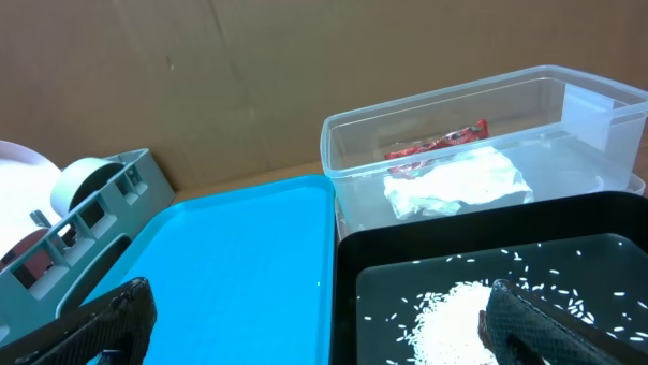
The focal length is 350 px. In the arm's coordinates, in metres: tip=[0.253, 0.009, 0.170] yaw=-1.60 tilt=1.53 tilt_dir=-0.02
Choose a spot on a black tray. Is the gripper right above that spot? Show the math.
Black tray: pixel (348, 290)
Going straight down, the gripper lands: below the picture
Gap right in the picture ≈ -0.018 m
Gap up in the picture ≈ 0.177 m
Picture right, in the arm's axes = (cos(yaw), sin(yaw)) = (cos(-1.60), sin(-1.60)) = (-0.029, -1.000)
Picture up, in the arm's axes = (-sin(yaw), cos(yaw)) = (1.000, -0.029)
Move = gap right * picture right + gap up * picture up = -0.018 * (-0.029, -1.000) + 0.177 * (1.000, -0.029) = (0.178, 0.013) m
New position = tip + move = (0.253, 0.009) + (0.178, 0.013) = (0.431, 0.022) m
Distance to move = sqrt(0.178^2 + 0.013^2) = 0.178 m
Lined up (within 0.02 m)? 0.178 >= 0.02, so no
